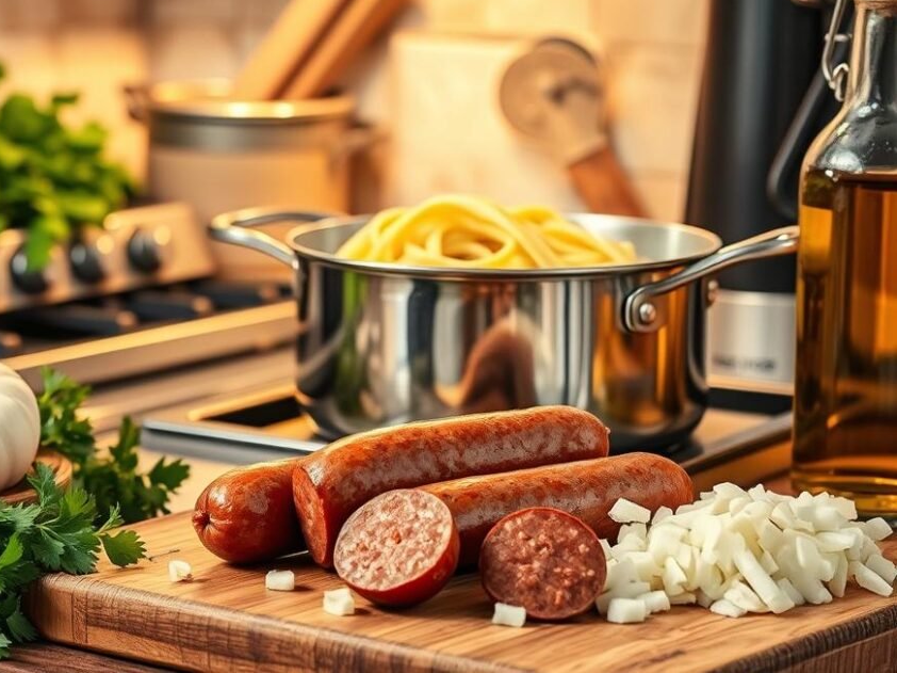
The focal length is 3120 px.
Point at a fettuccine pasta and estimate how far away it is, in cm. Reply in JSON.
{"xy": [480, 237], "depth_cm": 167.6}
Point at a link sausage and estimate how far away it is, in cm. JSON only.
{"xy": [434, 461], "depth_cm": 139.9}
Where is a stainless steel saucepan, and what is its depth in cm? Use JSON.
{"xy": [501, 330], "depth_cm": 159.4}
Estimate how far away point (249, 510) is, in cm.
138.4
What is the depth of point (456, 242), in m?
1.670
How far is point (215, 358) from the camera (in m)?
2.289
